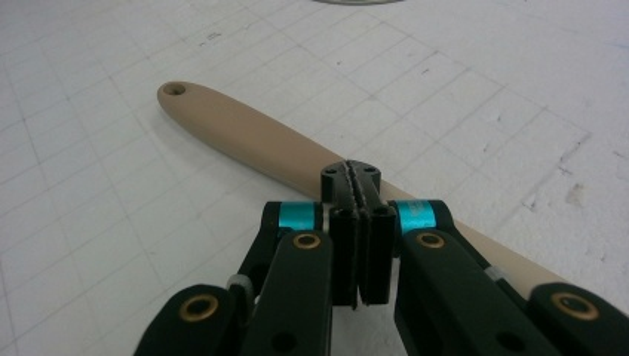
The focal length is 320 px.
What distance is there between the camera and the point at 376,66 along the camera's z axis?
0.165 m

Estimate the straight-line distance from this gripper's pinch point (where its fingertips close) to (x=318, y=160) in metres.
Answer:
0.016

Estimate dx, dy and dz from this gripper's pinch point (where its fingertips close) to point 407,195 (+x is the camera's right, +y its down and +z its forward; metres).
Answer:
(0.025, -0.002, 0.007)

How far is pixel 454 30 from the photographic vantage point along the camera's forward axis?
174 millimetres

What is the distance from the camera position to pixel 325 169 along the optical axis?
0.100m

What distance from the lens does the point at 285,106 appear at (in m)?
0.156

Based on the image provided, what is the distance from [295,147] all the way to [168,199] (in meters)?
0.059

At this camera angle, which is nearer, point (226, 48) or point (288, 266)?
point (288, 266)

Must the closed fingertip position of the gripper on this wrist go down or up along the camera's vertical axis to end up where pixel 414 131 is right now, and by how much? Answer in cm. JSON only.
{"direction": "up", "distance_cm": 2.9}

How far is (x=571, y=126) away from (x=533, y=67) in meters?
0.038

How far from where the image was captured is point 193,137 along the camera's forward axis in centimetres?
14.9

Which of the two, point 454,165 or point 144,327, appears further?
point 454,165

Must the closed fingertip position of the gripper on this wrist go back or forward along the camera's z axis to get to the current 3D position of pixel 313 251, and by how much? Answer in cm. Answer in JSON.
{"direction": "back", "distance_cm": 4.5}

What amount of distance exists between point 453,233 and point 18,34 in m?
0.298

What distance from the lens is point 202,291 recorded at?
5.9 centimetres

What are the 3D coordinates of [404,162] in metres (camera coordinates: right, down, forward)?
(0.037, -0.007, 0.132)

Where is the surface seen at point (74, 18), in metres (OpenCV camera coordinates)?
(-0.168, -0.113, 0.225)

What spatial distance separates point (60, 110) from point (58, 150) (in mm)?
31

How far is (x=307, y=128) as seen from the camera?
0.147m

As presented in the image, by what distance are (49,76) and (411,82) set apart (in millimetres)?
207

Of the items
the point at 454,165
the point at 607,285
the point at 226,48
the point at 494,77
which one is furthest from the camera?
the point at 226,48

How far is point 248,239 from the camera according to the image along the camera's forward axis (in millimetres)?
120

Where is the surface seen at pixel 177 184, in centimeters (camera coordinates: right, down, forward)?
(-5.8, 0.3, 13.7)

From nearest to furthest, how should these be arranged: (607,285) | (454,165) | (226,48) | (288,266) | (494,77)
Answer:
(288,266)
(607,285)
(454,165)
(494,77)
(226,48)

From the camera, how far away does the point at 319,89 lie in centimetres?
16.0

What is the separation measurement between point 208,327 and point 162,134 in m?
0.125

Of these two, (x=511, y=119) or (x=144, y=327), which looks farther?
(x=511, y=119)
